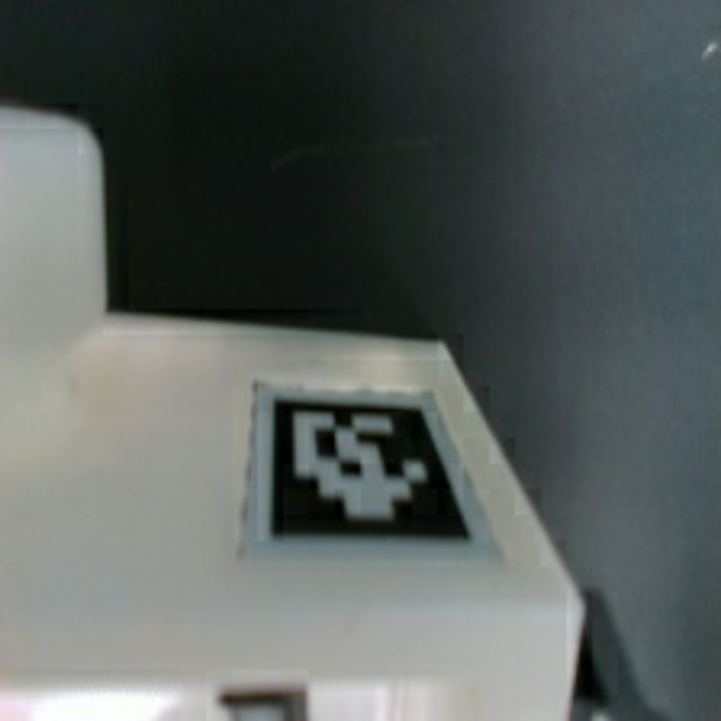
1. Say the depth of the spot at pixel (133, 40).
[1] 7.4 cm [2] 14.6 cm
1
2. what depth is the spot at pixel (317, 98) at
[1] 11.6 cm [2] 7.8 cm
2
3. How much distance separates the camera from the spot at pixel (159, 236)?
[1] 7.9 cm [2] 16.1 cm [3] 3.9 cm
1
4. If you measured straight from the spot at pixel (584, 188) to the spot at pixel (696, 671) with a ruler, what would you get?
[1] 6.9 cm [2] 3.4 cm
1
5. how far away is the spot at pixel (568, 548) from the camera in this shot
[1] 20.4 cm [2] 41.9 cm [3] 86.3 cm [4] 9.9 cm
4
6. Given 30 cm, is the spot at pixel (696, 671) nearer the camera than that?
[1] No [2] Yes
2
